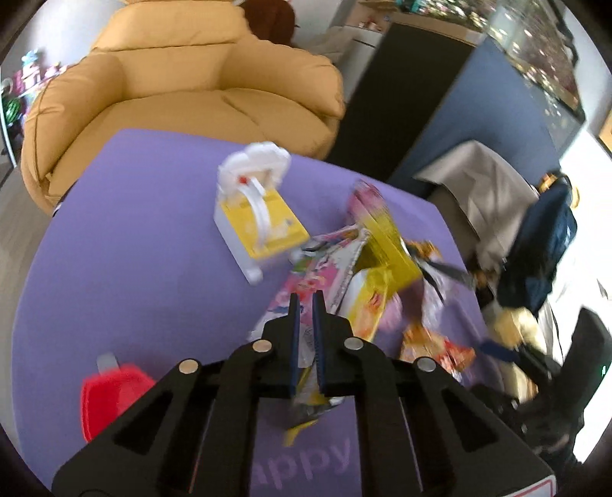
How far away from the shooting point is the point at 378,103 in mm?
644

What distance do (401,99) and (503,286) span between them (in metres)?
0.569

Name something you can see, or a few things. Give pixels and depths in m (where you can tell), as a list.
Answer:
- dark blue backpack (542, 244)
- yellow armchair (183, 88): 0.509 m
- small red cup (111, 393)
- purple table (114, 267): 0.135 m
- yellow snack bag (377, 294): 0.129 m

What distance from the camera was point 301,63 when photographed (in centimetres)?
44.1

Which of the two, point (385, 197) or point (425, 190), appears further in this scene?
point (425, 190)

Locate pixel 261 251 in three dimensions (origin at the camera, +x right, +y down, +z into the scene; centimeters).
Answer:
(-2.9, 0.5, 16.4)

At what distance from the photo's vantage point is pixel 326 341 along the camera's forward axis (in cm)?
8.3

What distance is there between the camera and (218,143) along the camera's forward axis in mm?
256

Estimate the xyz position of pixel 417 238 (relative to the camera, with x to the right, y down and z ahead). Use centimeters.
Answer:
(15.9, -0.7, 29.9)

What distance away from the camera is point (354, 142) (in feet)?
2.616

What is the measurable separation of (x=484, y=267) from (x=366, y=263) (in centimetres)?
48.8

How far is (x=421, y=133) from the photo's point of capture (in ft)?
1.569

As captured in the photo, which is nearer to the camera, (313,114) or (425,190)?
(313,114)

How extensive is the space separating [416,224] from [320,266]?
23.6cm

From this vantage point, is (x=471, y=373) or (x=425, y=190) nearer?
(x=471, y=373)

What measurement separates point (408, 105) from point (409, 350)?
61.2 centimetres

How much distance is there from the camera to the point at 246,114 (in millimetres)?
441

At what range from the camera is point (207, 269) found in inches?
6.65
